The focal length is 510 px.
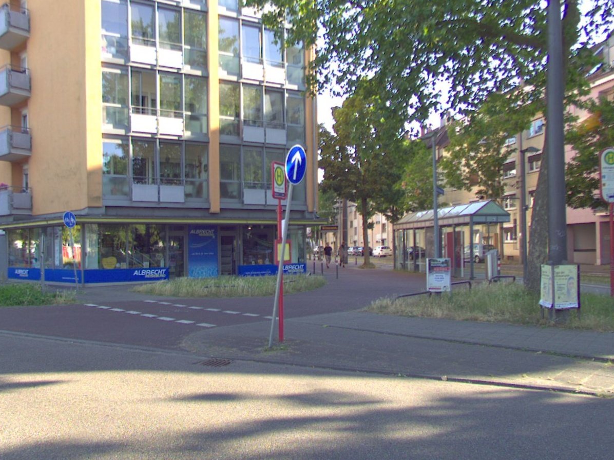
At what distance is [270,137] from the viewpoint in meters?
23.5

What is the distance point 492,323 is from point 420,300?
3289 mm

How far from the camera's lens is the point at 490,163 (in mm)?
43162

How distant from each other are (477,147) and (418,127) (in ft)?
97.4

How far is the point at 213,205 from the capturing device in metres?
21.6

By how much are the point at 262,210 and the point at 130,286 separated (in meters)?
6.65

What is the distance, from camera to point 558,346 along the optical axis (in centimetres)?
861

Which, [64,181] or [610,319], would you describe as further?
[64,181]

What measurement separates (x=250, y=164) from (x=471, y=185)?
26.7m

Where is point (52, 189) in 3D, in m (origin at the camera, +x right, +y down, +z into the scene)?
(-11.25, -1.76, 21.32)

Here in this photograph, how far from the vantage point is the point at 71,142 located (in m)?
20.4

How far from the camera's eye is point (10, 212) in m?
21.7

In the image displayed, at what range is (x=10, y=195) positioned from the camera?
21740 mm

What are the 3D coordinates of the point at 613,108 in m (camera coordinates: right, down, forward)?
(16.44, -6.41, 31.06)

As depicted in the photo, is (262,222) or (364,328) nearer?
(364,328)

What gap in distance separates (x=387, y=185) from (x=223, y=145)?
15371 millimetres

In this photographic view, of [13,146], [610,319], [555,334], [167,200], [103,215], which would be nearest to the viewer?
[555,334]

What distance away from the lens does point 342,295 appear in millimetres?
17489

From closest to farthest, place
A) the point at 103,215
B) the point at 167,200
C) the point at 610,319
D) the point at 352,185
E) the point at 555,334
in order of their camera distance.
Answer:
1. the point at 555,334
2. the point at 610,319
3. the point at 103,215
4. the point at 167,200
5. the point at 352,185

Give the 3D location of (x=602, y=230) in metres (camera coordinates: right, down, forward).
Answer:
(19.44, 0.08, 37.79)

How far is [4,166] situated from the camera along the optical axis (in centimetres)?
2427

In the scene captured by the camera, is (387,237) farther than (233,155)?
Yes

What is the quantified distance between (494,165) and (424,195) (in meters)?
12.0
